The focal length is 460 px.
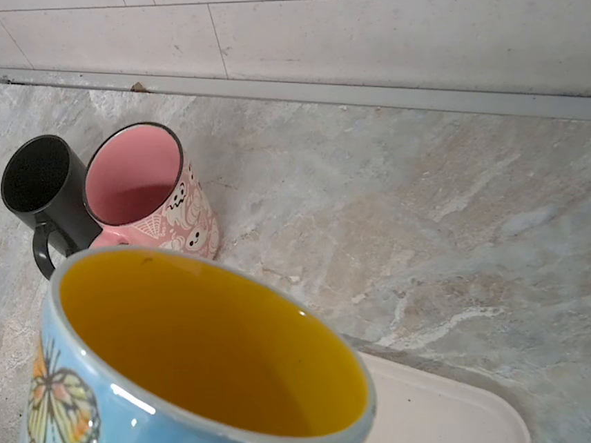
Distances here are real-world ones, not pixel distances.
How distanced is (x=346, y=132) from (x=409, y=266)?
137mm

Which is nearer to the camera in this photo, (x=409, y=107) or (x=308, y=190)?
(x=308, y=190)

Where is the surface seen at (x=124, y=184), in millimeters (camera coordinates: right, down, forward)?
(-147, -32, 391)

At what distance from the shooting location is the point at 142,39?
55.3 centimetres

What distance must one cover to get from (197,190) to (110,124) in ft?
0.762

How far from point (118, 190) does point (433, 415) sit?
294 mm

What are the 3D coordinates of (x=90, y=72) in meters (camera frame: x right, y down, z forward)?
(-0.274, -0.190, 0.614)

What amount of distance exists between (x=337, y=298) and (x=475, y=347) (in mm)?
101

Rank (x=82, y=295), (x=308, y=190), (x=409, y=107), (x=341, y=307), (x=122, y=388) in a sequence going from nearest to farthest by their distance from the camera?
(x=122, y=388) → (x=82, y=295) → (x=341, y=307) → (x=308, y=190) → (x=409, y=107)

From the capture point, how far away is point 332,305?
1.348 feet

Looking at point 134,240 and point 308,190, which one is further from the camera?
point 308,190

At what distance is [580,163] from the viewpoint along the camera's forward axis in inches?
17.52

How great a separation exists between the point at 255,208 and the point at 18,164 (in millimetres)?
235

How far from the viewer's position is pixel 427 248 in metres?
0.426

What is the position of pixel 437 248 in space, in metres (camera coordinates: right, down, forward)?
(0.105, 0.024, 0.426)

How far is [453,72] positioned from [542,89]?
0.069m

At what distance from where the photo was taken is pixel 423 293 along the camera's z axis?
1.341 ft

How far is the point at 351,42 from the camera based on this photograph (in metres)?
0.502

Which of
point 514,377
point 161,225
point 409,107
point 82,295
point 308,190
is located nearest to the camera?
point 82,295

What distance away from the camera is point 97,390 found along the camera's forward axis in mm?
74

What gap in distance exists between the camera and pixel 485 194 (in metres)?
0.443

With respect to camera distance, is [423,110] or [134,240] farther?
[423,110]

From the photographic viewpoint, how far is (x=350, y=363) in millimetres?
124
